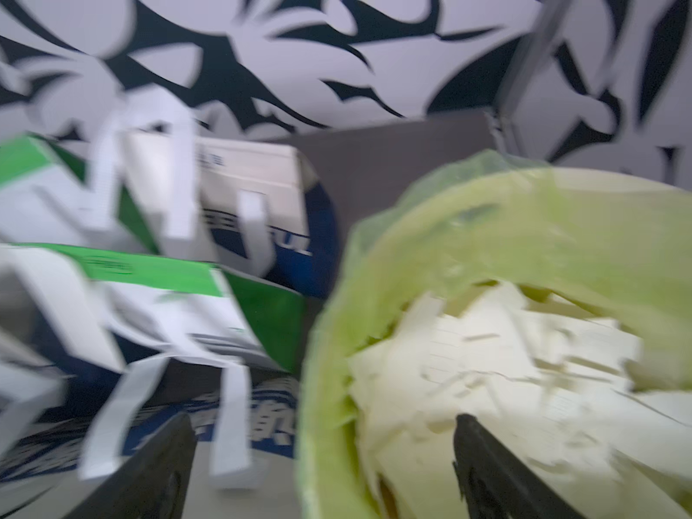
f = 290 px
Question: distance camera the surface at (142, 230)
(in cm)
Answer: 27.0 centimeters

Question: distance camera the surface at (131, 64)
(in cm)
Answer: 46.9 centimeters

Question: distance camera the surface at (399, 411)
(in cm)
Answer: 22.5 centimeters

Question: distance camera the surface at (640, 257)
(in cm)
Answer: 16.8 centimeters

